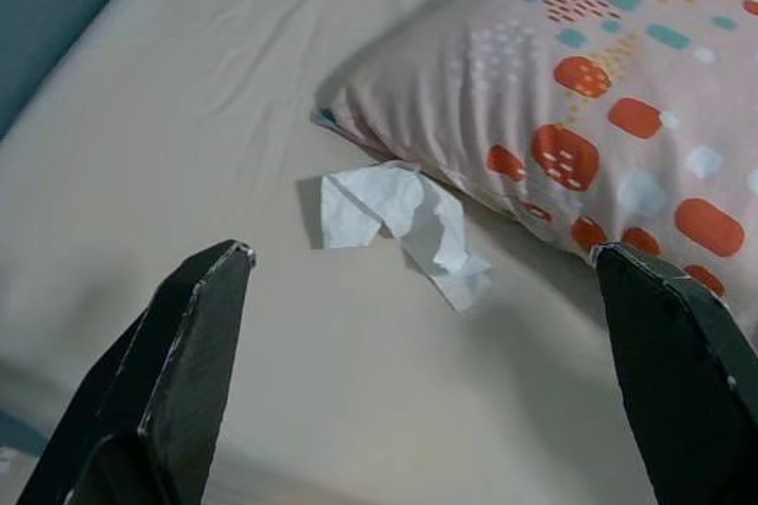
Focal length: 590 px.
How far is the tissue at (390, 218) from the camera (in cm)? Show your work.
Real size ≈ 13.3 cm
Edges: (320, 186), (489, 264)
Apparent size = sqrt((489 - 320)^2 + (264 - 186)^2) = 186 px
Depth = focal length * real size / apparent size = 590 * 13.3 / 186 = 42.2 cm
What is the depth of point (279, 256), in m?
0.406
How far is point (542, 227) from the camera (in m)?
0.402
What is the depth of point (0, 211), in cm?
38.3
